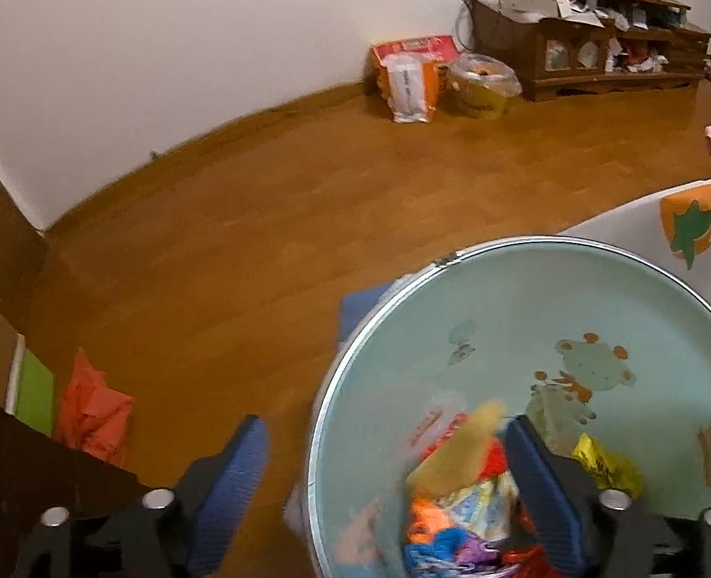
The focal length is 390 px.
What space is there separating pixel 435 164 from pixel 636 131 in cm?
92.9

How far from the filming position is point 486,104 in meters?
1.311

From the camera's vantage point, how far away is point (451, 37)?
143.6 cm

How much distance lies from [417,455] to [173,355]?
891mm

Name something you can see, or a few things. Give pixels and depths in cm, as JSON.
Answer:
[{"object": "yellow crumpled wrapper", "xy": [607, 466], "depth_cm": 20.4}, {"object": "wood floor", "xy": [257, 207], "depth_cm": 128.5}]

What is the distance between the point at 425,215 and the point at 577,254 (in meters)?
0.942

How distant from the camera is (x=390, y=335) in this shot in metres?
0.187

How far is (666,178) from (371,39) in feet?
4.427

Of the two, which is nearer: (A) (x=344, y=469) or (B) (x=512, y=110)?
(A) (x=344, y=469)

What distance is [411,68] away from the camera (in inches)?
49.96

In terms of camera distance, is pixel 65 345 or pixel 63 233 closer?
pixel 65 345

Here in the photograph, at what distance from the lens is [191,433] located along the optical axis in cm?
82.0

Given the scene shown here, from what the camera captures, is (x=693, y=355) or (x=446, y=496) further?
(x=446, y=496)

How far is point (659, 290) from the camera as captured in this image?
161mm

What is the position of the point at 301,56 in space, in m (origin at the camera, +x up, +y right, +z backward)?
(1.026, -0.251, -1.501)

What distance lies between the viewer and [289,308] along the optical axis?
0.996 m

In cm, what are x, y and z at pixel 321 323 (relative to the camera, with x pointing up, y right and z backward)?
(-8.2, -8.2, -94.6)

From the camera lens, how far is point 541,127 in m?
1.294
